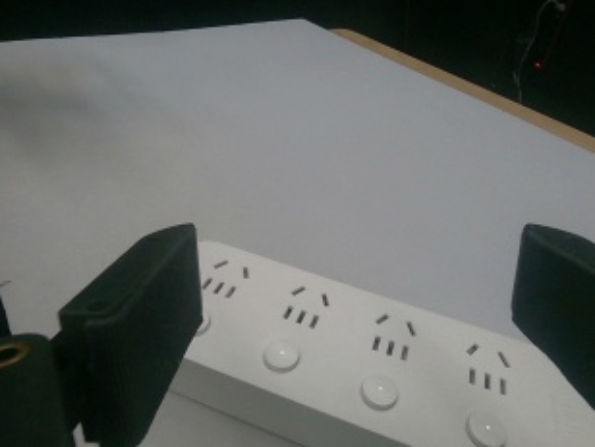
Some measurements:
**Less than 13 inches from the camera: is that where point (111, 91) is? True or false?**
false

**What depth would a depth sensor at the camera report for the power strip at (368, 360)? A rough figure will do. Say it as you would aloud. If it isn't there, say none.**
seven inches

